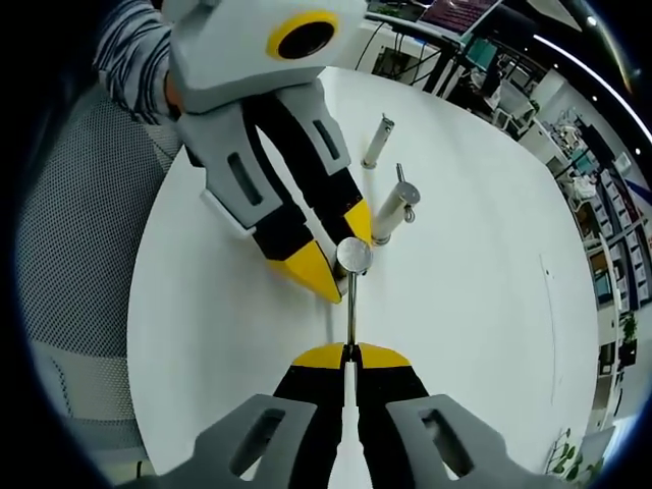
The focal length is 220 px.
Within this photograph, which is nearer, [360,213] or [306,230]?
[306,230]

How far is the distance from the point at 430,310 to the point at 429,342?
3.0cm

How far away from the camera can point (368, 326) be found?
161 millimetres

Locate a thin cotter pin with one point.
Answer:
(348, 307)

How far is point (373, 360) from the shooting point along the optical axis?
8.8cm

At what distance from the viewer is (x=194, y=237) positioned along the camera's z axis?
156mm

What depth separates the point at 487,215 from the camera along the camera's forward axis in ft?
0.840

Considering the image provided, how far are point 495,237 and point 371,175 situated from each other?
193mm

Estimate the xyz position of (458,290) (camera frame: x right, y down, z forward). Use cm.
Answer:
(12.2, 4.2, 19.4)

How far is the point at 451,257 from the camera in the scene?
8.20 inches

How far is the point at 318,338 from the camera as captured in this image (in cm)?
15.0

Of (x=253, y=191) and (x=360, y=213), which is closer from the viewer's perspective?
(x=253, y=191)

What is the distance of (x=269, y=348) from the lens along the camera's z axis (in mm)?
139

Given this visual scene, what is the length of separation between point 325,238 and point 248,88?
0.442 feet

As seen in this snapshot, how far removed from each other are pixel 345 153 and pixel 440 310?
15.8cm

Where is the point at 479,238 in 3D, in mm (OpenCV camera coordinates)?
(176, -13, 232)

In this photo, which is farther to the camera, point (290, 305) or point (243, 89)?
point (290, 305)

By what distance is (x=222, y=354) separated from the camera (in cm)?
12.8
